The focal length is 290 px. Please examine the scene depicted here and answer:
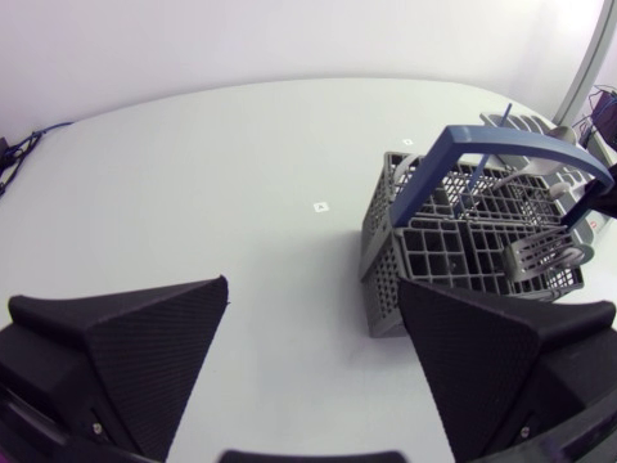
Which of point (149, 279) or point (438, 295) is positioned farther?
point (149, 279)

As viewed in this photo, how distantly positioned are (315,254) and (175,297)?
273 millimetres

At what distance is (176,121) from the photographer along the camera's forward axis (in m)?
0.475

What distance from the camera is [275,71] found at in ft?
1.902

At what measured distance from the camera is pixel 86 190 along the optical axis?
36.4 centimetres

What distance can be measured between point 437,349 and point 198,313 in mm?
74

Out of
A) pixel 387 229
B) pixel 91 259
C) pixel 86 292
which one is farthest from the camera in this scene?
pixel 91 259

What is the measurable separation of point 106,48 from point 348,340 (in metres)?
0.655

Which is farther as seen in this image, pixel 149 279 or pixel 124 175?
pixel 124 175

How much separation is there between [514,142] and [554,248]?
147 mm

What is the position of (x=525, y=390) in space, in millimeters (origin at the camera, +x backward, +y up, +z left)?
(-38, -32, -41)

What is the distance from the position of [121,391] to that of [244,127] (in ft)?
1.582

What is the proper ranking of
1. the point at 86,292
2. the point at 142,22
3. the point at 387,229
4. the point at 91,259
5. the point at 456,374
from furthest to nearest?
the point at 142,22, the point at 91,259, the point at 86,292, the point at 387,229, the point at 456,374

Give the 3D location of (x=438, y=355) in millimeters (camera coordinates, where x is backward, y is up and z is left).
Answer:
(-75, -37, -38)

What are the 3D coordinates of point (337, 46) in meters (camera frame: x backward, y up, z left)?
(-0.569, 0.421, -0.066)

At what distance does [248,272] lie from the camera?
12.58 inches

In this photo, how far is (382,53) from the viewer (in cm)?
60.9

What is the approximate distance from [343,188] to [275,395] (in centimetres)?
28.2

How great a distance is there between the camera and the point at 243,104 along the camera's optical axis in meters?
0.519

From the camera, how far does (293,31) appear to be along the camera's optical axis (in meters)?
0.511

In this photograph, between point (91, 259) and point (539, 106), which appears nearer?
point (91, 259)

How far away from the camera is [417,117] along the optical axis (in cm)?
54.7

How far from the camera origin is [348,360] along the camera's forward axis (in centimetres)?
27.0
